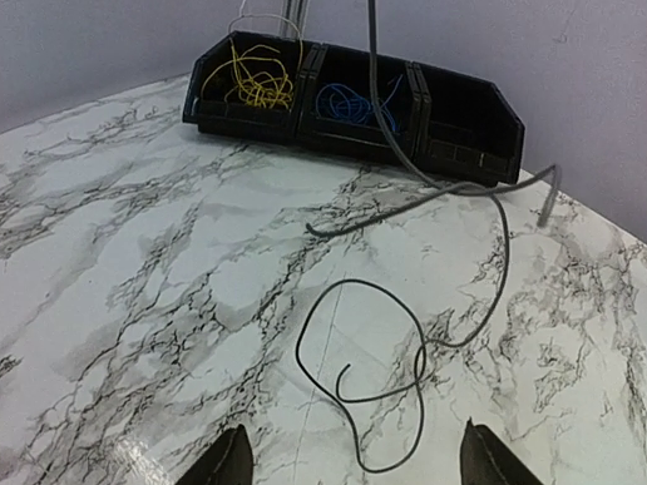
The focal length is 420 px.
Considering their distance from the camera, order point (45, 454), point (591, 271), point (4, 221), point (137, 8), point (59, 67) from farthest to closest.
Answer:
point (137, 8)
point (59, 67)
point (591, 271)
point (4, 221)
point (45, 454)

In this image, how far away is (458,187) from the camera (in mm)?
439

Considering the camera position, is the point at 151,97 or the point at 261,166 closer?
the point at 261,166

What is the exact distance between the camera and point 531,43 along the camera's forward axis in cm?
47.7

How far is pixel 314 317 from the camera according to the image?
28.7cm

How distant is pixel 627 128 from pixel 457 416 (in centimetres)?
45.0

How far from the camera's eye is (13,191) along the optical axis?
328 mm

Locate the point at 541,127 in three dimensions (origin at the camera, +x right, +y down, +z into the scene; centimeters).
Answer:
(30.1, -16.0, 51.9)

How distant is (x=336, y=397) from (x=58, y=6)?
52.2 cm

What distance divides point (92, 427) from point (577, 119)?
60.9cm

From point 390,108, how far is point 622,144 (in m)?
0.318

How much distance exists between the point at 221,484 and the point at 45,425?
19.1 centimetres

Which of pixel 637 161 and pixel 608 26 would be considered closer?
pixel 608 26

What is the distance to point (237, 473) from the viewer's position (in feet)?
0.276

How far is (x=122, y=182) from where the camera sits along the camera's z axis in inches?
14.29

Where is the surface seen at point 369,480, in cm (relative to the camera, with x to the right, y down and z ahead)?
(2.3, 13.0, 20.5)

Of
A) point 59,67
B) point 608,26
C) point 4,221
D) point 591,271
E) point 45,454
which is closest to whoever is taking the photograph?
point 45,454

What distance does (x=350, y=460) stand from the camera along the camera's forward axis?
0.701 ft

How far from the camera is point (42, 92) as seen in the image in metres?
0.438

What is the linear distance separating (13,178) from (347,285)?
341mm

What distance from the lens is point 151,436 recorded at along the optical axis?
0.672 feet

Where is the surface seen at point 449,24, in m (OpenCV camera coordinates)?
(0.179, -0.317, 0.539)

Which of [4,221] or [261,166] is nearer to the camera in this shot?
[4,221]
